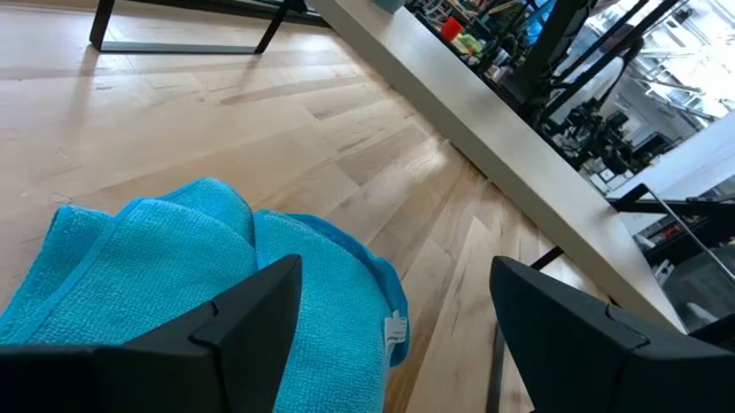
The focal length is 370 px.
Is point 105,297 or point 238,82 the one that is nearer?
point 105,297

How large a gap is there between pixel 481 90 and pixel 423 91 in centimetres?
15.5

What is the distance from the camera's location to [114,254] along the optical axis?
0.178 meters

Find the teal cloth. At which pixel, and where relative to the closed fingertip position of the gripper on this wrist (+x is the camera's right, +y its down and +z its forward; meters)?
(196,275), offset (-0.100, 0.015, 0.083)

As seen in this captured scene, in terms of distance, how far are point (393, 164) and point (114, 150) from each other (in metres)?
0.322

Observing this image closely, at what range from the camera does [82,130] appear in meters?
0.228

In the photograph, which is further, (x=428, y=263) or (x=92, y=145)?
(x=428, y=263)

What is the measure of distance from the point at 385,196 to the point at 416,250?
0.074 m

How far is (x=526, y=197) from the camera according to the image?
20.4cm

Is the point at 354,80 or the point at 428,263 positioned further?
the point at 354,80

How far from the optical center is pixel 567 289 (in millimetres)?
82

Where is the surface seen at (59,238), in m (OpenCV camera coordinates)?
(-0.142, 0.013, 0.169)

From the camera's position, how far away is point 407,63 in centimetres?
21.6

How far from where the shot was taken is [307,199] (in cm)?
33.1

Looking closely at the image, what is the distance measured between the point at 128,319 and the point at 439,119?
0.183m

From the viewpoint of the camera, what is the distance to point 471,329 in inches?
13.92

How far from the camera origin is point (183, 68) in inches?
13.51

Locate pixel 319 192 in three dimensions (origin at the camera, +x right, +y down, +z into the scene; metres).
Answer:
(-0.047, -0.017, 0.349)
